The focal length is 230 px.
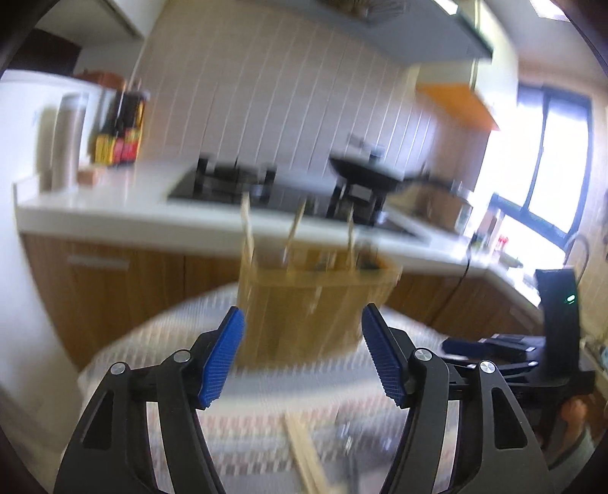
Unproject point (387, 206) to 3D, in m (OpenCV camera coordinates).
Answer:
(0.449, -0.246, 1.173)

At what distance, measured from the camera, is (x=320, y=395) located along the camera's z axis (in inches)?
9.84

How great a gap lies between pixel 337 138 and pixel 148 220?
86.4 cm

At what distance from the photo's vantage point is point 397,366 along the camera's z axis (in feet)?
0.238

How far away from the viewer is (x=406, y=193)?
1.179 m

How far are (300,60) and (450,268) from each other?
3.100 ft

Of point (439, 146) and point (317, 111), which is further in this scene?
point (439, 146)

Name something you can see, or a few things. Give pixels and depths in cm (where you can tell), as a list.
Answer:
- white counter (114,213): 27.0 cm
- steel flask (65,141)
- yellow slotted utensil basket (315,304): 23.3 cm
- patterned tablecloth (152,342): 23.9 cm

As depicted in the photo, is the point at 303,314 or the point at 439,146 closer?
the point at 303,314

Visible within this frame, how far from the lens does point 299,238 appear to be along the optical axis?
0.387 meters

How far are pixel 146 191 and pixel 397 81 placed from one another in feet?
3.799

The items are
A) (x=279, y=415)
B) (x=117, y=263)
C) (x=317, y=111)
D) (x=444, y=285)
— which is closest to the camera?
(x=279, y=415)

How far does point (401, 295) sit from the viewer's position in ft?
2.032

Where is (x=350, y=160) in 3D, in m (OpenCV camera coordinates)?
(0.139, -0.272, 0.646)

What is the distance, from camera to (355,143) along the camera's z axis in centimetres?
96.3

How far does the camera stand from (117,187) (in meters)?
0.366

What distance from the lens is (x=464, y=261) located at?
2.102 feet

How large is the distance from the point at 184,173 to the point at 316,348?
0.591m
